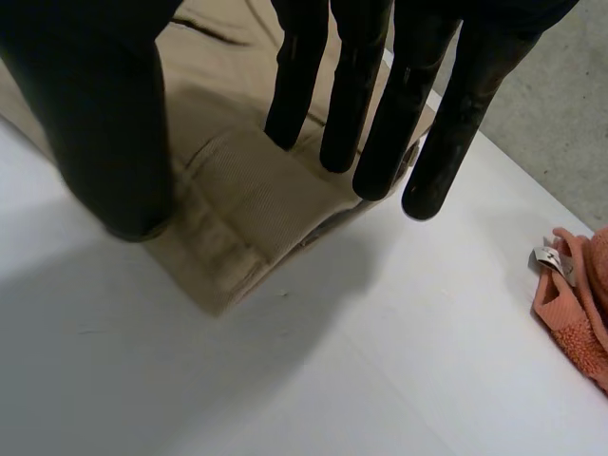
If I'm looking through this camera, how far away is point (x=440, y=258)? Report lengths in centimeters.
Close to 21.9 centimeters.
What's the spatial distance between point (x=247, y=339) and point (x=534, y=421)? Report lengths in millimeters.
139 millimeters
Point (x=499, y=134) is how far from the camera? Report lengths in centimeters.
About 56.9 centimeters.
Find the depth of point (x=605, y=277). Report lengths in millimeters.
Roughly 227 millimeters from the viewpoint.
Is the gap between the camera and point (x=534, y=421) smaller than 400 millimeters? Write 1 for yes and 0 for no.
1
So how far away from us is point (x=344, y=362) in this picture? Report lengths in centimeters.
13.5 centimeters from the camera.
